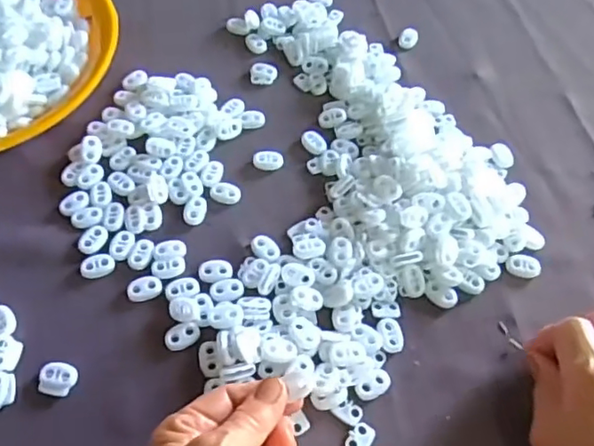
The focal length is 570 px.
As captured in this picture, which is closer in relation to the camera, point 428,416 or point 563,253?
point 428,416

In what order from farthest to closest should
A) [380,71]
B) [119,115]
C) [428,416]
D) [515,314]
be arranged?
[380,71] > [119,115] > [515,314] > [428,416]

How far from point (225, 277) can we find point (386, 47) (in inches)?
10.87

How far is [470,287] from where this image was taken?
1.289 feet

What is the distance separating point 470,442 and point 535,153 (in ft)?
0.792

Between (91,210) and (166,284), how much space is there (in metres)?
0.083

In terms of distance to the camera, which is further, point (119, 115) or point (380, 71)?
point (380, 71)

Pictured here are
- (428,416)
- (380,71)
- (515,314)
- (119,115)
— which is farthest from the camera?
(380,71)

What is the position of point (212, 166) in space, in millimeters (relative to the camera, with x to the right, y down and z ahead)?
(-64, -43, 432)

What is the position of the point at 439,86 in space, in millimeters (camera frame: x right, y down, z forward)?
(122, -117, 498)

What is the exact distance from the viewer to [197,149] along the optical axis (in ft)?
1.436

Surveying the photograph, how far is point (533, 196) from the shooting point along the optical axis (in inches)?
17.50

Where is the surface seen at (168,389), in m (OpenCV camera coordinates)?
(-0.079, 0.102, 0.345)

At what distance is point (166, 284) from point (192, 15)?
275mm

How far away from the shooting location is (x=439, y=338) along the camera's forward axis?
37.8 centimetres

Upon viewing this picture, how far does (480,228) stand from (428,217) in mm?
38

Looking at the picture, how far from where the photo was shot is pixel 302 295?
0.370 meters

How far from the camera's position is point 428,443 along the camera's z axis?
34.0 cm

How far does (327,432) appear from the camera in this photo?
33.8cm

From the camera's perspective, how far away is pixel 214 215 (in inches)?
16.20

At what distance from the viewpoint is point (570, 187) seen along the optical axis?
1.481 ft

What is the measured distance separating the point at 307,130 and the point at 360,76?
0.067 metres

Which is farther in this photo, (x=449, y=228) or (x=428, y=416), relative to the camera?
(x=449, y=228)
